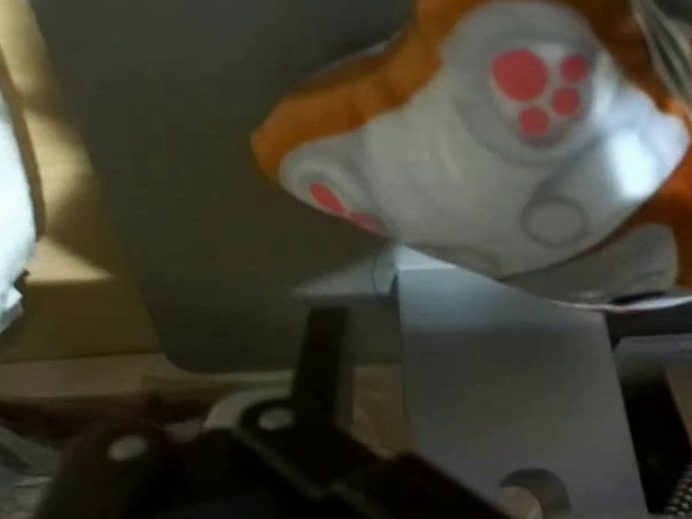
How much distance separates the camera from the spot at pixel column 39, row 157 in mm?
254
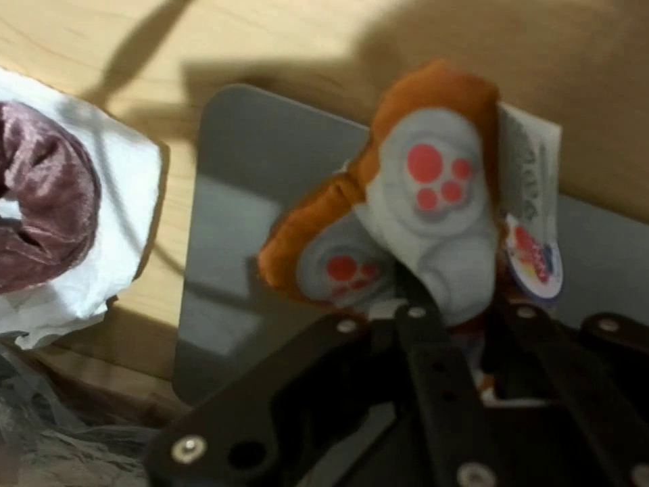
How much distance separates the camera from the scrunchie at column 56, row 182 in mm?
210
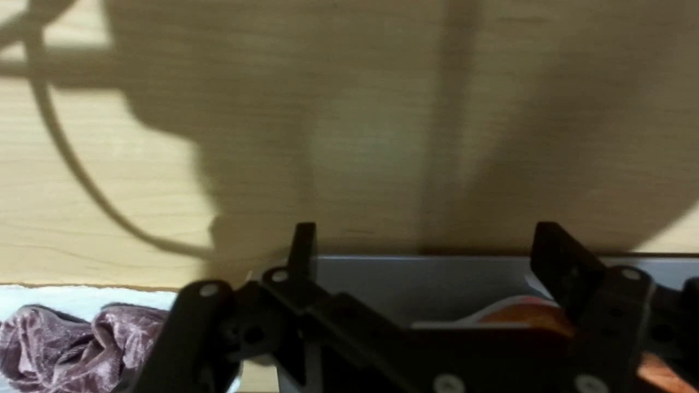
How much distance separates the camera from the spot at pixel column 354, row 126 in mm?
146
